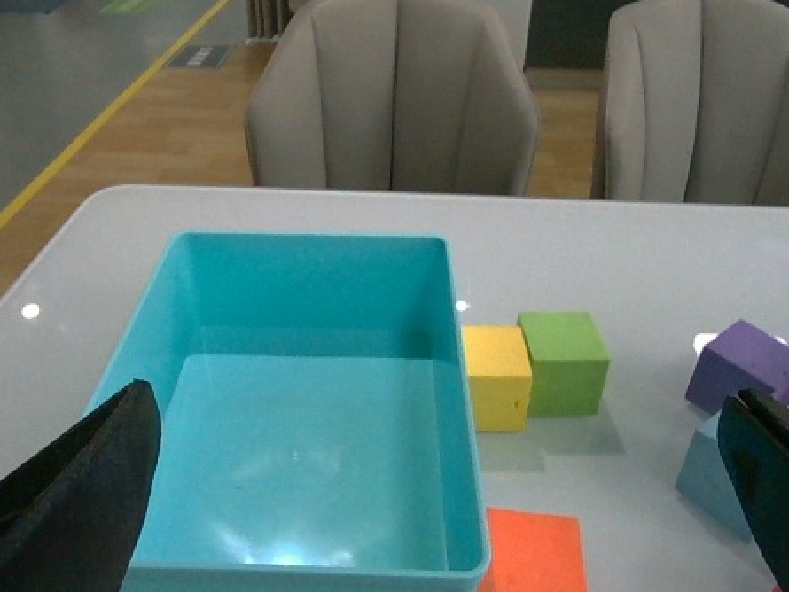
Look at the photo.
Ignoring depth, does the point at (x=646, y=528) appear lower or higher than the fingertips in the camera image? In the camera image, the point at (x=646, y=528) appears lower than the fingertips.
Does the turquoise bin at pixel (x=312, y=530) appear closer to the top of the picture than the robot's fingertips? No.
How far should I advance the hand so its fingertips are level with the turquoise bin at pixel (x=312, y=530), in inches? It's 10 inches.
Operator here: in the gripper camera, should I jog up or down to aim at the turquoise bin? It has to go down to point at the turquoise bin.
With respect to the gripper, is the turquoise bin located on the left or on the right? Hmm, left.
